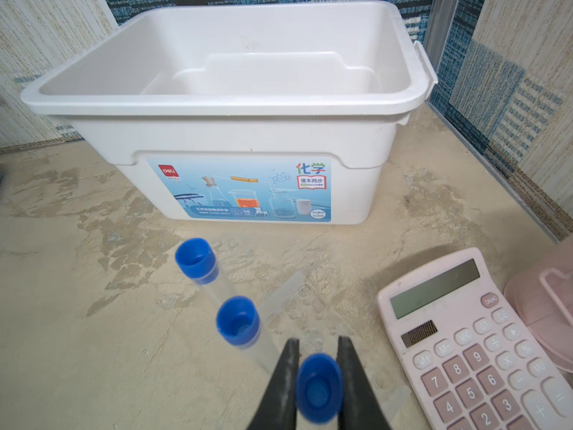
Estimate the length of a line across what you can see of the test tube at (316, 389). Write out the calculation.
Physical size ≈ 1.3 cm
Edge pixels: (296, 389), (343, 389)
Size in the image = 343 - 296 = 47 px
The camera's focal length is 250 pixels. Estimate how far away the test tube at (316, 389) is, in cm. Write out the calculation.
Distance from the camera = focal length · physical size / size in the image = 250 · 1.3 / 47 = 6.9 cm
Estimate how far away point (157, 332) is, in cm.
25.3
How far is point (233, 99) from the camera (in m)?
0.178
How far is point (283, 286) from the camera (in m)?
0.277
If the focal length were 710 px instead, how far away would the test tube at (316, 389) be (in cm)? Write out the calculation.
Distance from the camera = focal length · physical size / size in the image = 710 · 1.3 / 47 = 19.6 cm
